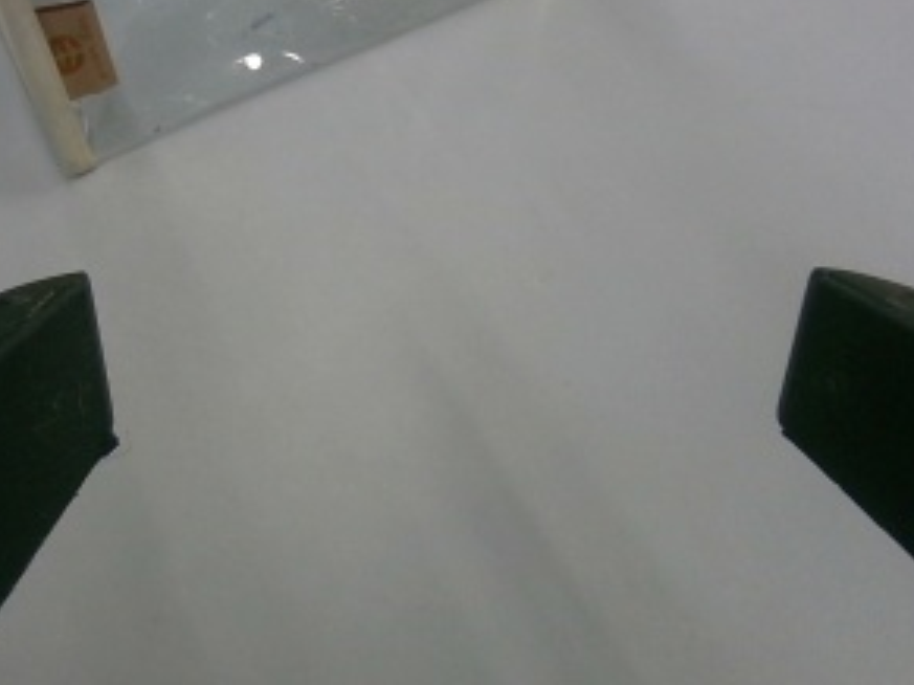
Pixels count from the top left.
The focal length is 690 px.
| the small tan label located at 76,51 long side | 2.9 centimeters |
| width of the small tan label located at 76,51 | 1.5 centimeters |
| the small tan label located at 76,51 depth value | 21.7 centimeters |
